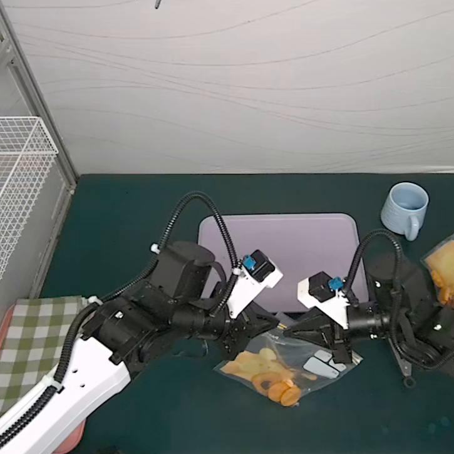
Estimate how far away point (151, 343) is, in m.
0.509
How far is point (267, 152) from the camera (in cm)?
120.5
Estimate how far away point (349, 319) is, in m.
0.671
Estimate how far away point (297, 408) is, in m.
0.865
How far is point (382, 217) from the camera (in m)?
1.142
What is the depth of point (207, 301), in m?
0.623
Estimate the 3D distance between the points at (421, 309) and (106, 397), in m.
0.410
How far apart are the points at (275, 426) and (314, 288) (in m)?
0.360
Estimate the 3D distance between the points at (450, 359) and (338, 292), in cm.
16.3
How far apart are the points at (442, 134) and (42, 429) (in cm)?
104.1
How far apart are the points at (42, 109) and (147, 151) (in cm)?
26.3
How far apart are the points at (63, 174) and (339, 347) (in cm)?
92.7
